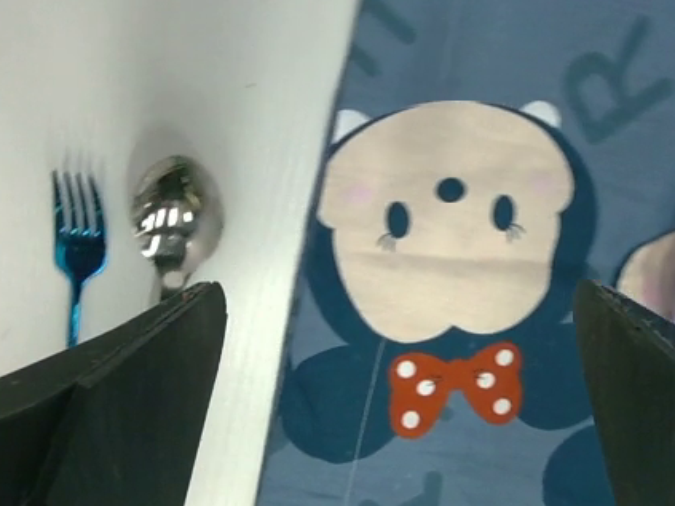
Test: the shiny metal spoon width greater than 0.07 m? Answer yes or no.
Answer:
no
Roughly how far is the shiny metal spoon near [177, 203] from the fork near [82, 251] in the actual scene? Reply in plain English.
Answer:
The shiny metal spoon near [177, 203] and the fork near [82, 251] are 0.060 m apart.
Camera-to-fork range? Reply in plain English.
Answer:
The scene depth at the fork is 0.297 m.
